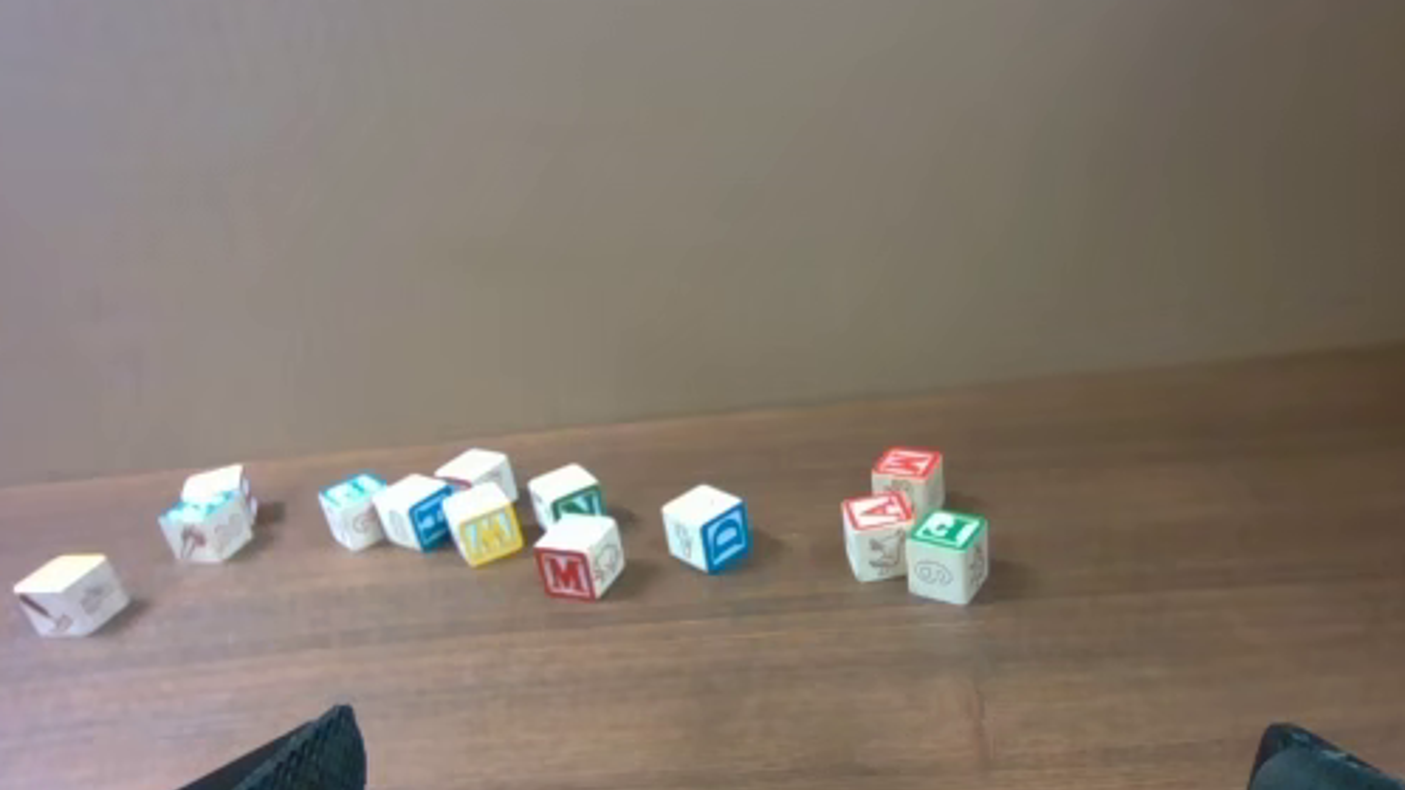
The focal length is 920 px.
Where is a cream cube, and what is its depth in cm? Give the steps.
Position in the image: (71, 593)
Edges: (49, 562), (94, 630)
Span in pixels = sqrt((94 - 49)^2 + (630 - 562)^2) = 82 px
Actual span ≈ 4.3 cm
Distance = focal length * actual span / span in pixels = 920 * 4.3 / 82 = 48.2 cm
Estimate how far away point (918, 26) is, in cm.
54.2
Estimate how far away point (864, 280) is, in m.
0.609
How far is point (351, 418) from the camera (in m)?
0.643
